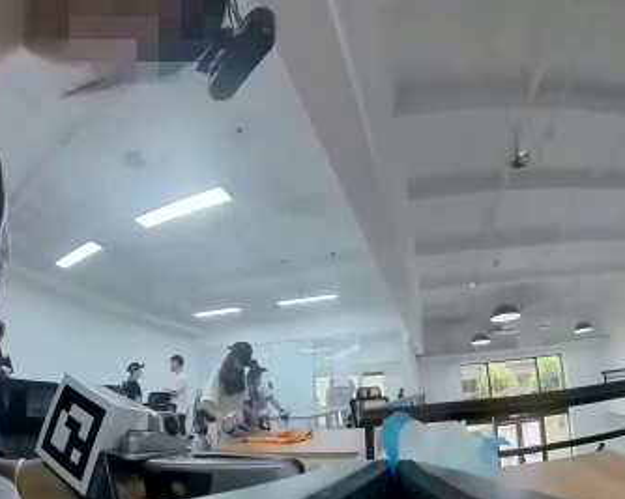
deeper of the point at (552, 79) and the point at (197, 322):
The point at (197, 322)
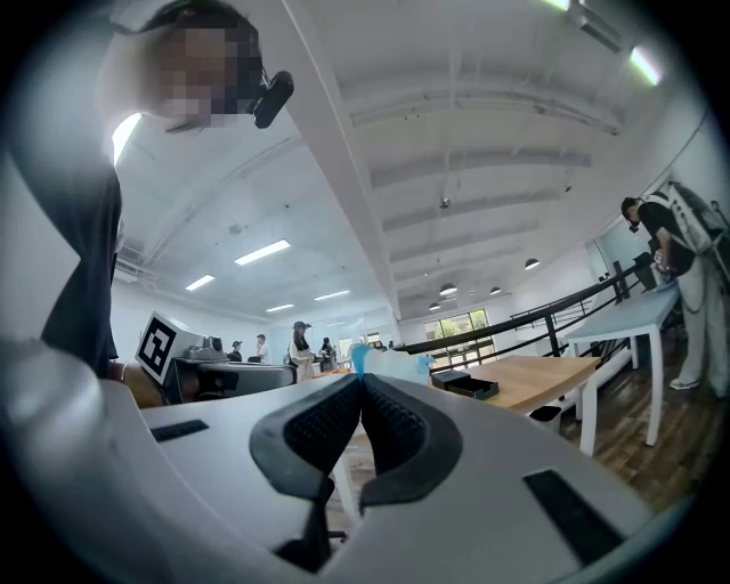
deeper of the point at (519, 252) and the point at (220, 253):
The point at (519, 252)
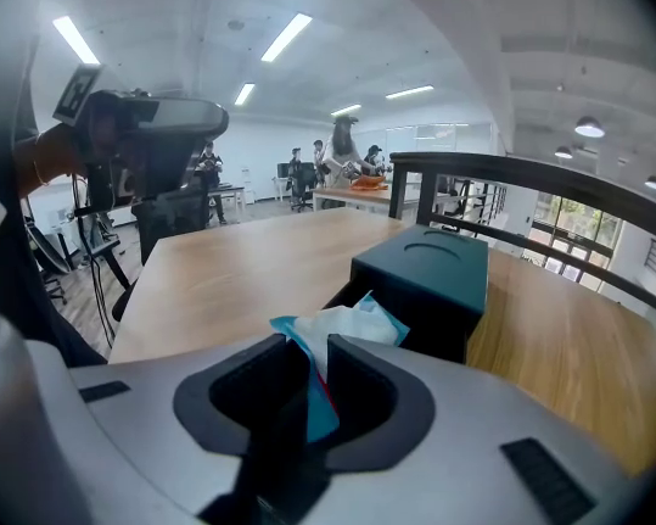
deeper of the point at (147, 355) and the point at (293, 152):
The point at (293, 152)
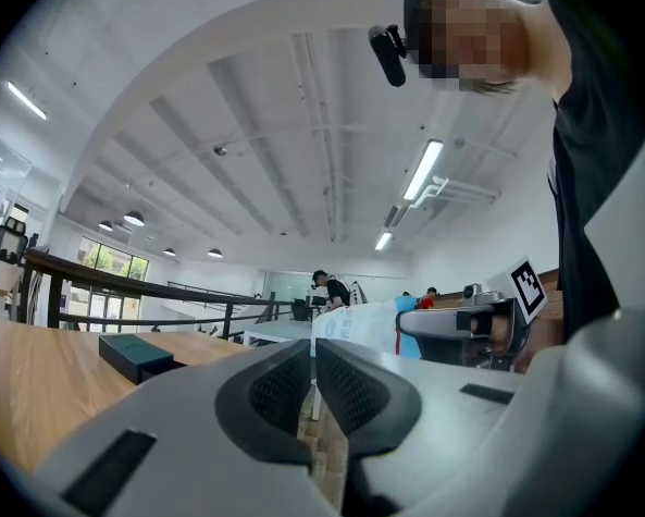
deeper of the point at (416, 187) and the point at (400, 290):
The point at (400, 290)
